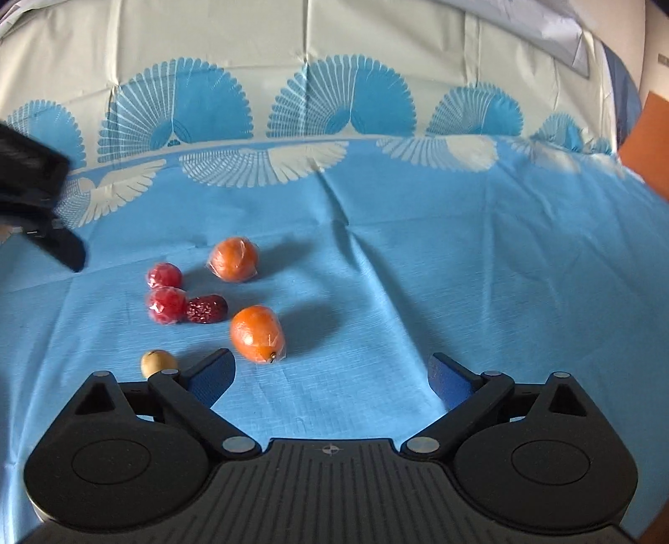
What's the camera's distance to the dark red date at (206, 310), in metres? 0.219 metres.
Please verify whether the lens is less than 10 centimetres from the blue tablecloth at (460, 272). Nope.
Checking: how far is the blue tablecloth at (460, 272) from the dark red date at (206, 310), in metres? 0.220 metres.
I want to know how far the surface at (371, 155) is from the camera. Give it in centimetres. 45.0 centimetres.
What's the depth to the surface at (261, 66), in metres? 0.412 metres.
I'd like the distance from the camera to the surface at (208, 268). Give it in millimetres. 268 millimetres.
